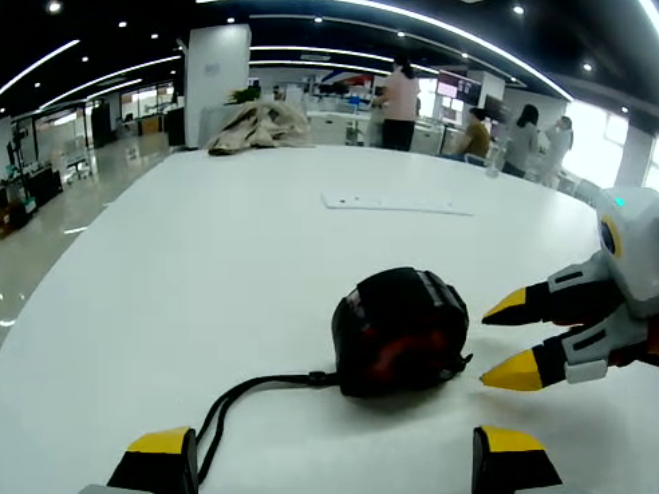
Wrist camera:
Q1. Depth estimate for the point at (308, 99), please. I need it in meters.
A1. Estimated at 4.928 meters.

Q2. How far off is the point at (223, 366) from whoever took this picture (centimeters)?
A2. 19.1 centimeters, roughly.

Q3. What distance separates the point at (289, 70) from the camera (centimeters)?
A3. Close to 541.9 centimeters.

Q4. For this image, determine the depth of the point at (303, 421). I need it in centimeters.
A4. 15.9 centimeters or so.

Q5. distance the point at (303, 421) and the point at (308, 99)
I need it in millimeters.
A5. My estimate is 5624 millimeters.

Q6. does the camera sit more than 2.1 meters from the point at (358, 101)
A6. yes

